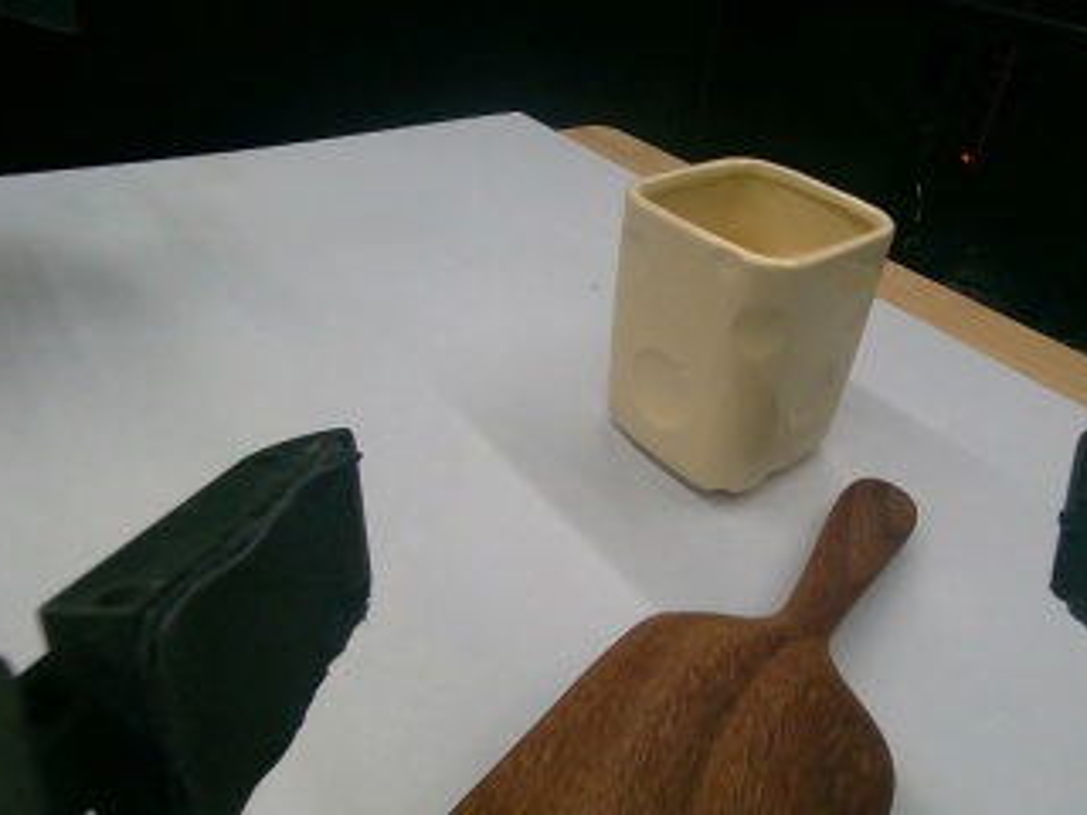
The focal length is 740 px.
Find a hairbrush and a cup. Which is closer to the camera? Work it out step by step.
Hairbrush: pixel (728, 704), depth ≈ 18.5 cm
Cup: pixel (749, 320), depth ≈ 24.6 cm
Depths: 18.5 < 24.6
Answer: hairbrush
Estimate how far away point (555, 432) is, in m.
0.33
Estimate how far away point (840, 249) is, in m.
0.25
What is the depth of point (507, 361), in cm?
36.4
